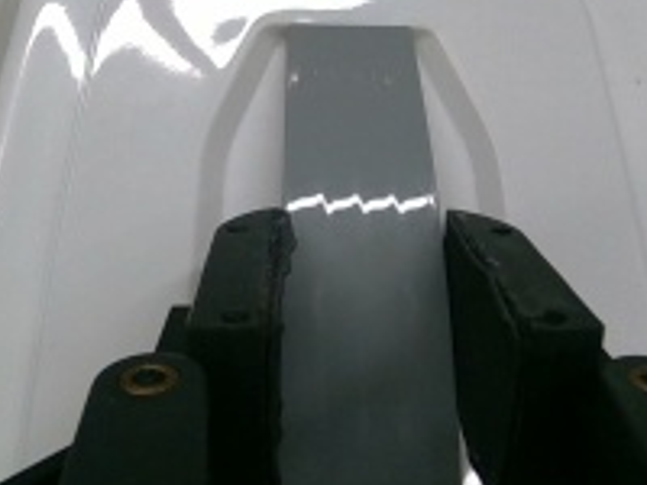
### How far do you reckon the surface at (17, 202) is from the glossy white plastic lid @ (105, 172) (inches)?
approx. 0.6 in

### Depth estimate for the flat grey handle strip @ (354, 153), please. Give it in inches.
approx. 4.1 in

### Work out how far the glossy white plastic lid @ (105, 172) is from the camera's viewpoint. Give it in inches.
approx. 4.6 in

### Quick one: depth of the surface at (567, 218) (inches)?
approx. 4.6 in

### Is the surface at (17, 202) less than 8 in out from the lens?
yep

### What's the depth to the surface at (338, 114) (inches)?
approx. 4.3 in

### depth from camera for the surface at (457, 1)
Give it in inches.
approx. 5.6 in

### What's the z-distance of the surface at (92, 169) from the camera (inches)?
approx. 4.7 in

